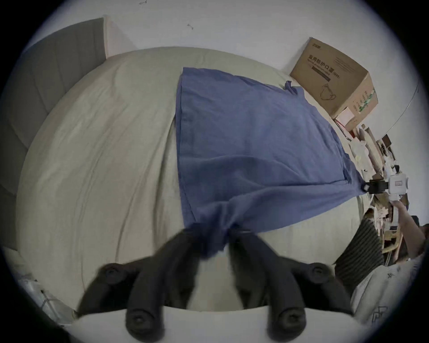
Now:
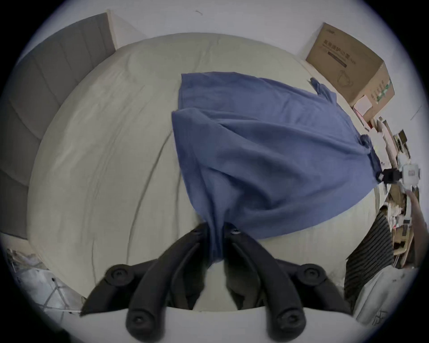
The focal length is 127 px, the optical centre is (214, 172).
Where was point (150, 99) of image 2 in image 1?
[132, 121]
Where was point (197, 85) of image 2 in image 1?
[178, 107]
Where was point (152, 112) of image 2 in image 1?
[134, 136]
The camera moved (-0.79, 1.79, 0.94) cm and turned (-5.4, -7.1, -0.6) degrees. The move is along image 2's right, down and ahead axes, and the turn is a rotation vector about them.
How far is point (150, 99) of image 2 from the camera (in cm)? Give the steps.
Match in image 1: (132, 121)
Lens distortion: too large to triangulate
Depth ≈ 17.7 cm
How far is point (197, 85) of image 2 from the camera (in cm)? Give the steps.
Match in image 1: (178, 107)
Lens distortion: too large to triangulate
Depth ≈ 19.7 cm
